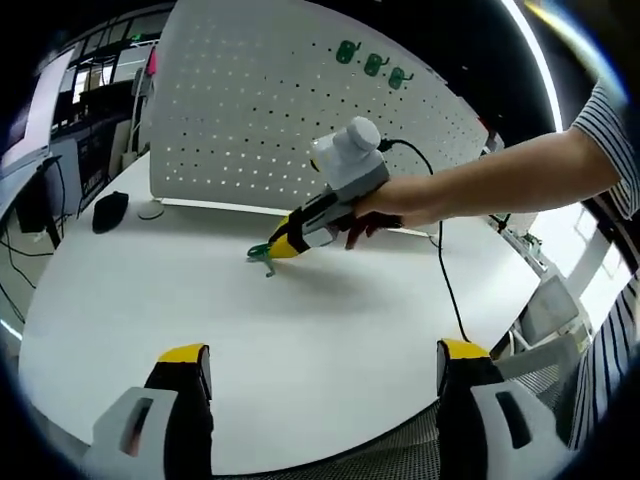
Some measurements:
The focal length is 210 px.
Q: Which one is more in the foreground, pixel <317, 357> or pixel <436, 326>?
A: pixel <317, 357>
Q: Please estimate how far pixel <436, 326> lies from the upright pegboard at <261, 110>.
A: 43.0 centimeters
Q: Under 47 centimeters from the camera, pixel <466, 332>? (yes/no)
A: yes
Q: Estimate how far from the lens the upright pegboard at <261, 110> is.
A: 26.1 centimeters
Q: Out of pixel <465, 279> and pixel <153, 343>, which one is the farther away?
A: pixel <465, 279>
